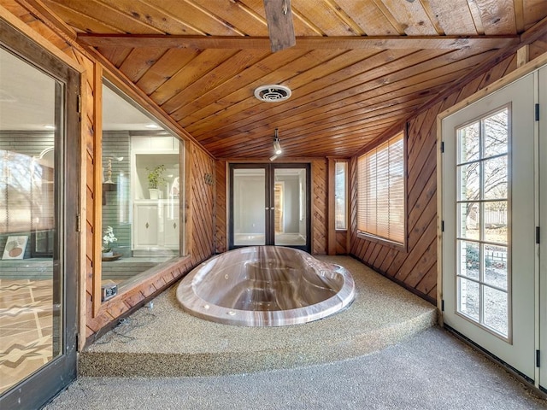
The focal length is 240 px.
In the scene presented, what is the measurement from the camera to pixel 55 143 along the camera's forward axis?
143 cm

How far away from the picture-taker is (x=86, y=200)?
5.13 feet

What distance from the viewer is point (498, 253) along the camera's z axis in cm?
166

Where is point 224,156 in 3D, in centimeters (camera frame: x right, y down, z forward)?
(-94, -92, 453)

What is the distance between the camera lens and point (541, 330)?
1380 millimetres

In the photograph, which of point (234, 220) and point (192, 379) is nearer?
point (192, 379)

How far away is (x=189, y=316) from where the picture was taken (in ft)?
6.50

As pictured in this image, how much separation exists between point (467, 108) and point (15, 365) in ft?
11.1

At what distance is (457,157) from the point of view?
199 centimetres

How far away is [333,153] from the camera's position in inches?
173

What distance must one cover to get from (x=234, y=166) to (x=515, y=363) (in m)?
4.38

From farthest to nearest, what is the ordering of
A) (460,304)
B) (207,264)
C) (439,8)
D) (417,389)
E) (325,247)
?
(325,247), (207,264), (460,304), (417,389), (439,8)

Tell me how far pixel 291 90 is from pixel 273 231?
10.4ft

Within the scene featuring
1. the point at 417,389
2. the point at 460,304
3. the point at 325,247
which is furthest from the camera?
the point at 325,247

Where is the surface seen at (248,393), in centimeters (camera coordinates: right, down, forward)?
(-15, 112, 141)

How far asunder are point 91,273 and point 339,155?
4.08m

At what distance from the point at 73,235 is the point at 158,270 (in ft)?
4.16

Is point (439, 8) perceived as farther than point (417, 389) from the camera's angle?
No

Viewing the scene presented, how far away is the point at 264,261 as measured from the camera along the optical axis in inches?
157

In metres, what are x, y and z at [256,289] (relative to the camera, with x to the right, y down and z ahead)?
(-0.26, 1.32, 3.69)

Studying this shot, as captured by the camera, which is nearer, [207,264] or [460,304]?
[460,304]

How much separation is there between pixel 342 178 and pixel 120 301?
401cm

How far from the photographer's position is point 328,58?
1604mm
